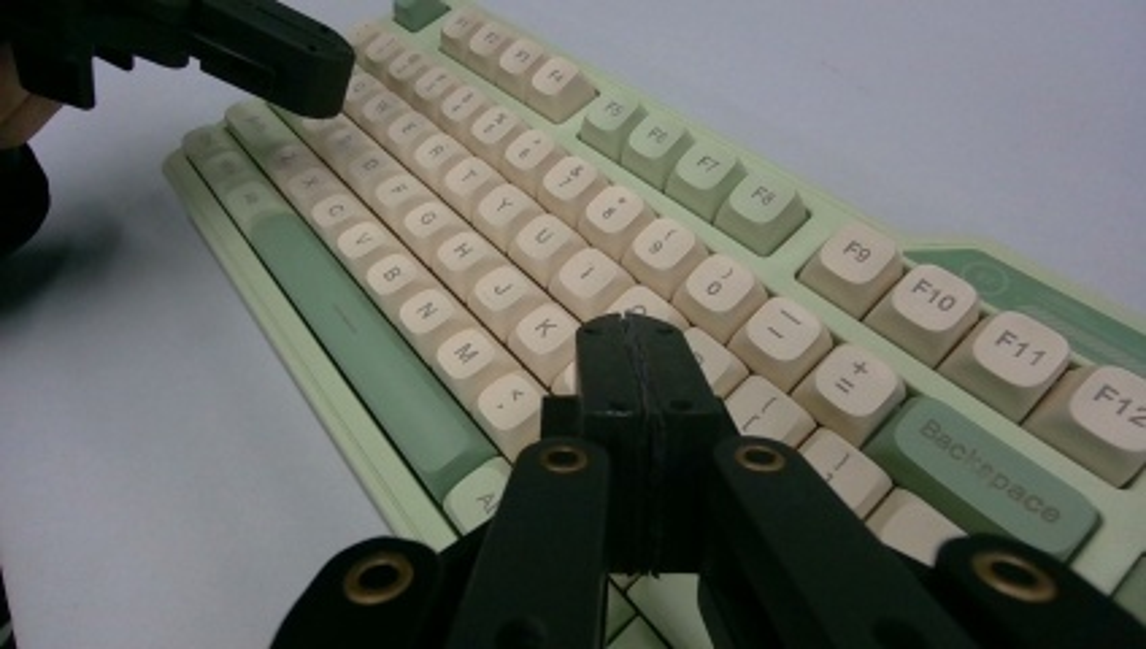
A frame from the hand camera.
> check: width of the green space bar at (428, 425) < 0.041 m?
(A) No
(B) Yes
B
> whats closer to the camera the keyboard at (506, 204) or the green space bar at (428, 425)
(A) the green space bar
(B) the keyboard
A
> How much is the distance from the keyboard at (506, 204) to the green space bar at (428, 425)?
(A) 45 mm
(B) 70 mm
B
